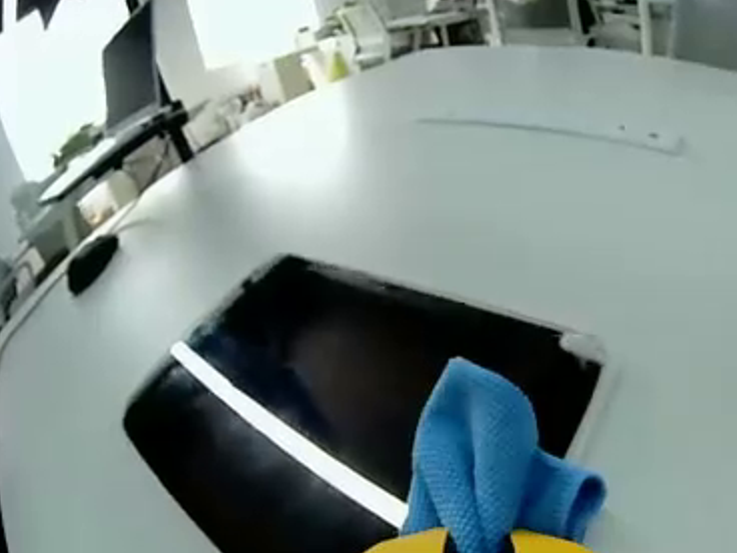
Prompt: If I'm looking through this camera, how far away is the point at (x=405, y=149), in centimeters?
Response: Around 40.7 centimeters

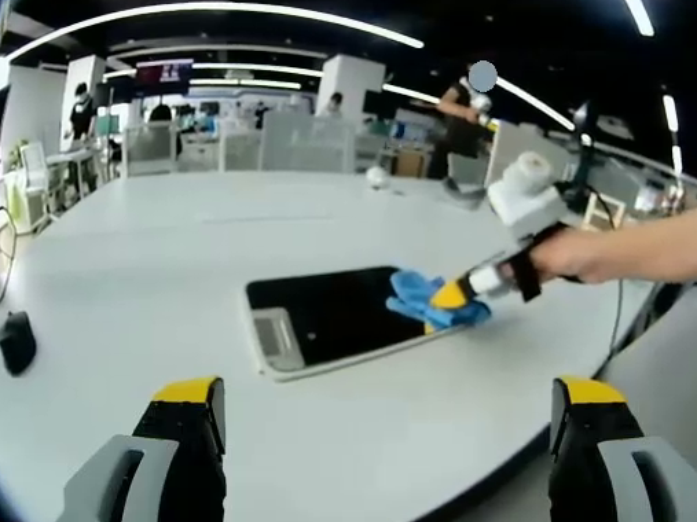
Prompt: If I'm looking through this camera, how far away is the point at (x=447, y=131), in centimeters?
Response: Around 157.5 centimeters

